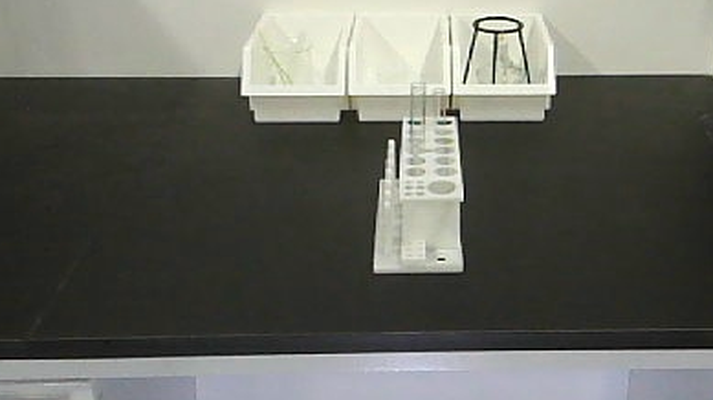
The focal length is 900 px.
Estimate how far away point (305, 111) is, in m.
1.364
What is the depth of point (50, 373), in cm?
94.2
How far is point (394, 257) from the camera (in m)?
1.016
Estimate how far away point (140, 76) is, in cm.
155.8
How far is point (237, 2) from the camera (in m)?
1.509
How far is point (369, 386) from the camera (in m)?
1.382
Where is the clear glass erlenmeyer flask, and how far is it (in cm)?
(495, 57), 146.0 cm
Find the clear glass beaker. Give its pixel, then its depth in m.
(292, 52), 1.497 m
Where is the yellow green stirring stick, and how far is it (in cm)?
(275, 61), 143.5 cm
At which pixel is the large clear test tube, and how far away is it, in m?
(416, 101), 1.350 m
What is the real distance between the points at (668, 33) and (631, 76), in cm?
9.3
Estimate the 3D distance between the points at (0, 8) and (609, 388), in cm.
118.5
